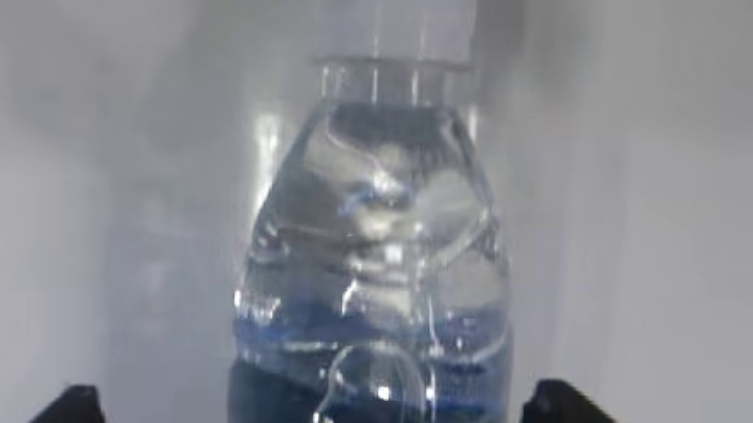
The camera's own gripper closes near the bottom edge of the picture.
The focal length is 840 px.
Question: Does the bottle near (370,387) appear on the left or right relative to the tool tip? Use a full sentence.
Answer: Horizontally, the bottle near (370,387) is offset from the gripper to the right.

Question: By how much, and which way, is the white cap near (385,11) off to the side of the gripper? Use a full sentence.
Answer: Seen from the wrist camera, the white cap near (385,11) is offset from the fingertips by 1.5 centimeters right.

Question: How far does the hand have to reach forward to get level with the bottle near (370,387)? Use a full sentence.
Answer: In the pointing direction, the distance still to close between the jaws and the bottle near (370,387) is 3.5 centimeters.

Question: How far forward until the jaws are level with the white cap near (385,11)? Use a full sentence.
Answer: In the gripper's forward direction, the gap from the tips to the white cap near (385,11) measures 6.0 centimeters.

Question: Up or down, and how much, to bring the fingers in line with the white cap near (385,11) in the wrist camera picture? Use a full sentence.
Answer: For the arm to point straight at the white cap near (385,11), its up/down shift in the gripper's own frame is 4.6 centimeters up.

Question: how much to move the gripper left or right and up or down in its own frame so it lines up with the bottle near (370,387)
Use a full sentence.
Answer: The sideways and vertical offset from the gripper's axis to the bottle near (370,387) is 1.2 centimeters right and 2.1 centimeters down.

